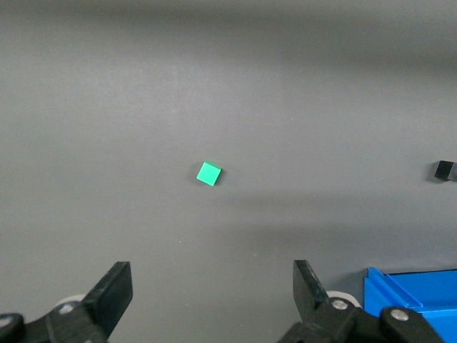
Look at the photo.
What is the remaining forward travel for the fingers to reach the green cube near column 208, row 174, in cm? 39.1 cm
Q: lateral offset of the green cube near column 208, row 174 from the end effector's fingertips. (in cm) 3.4 cm left
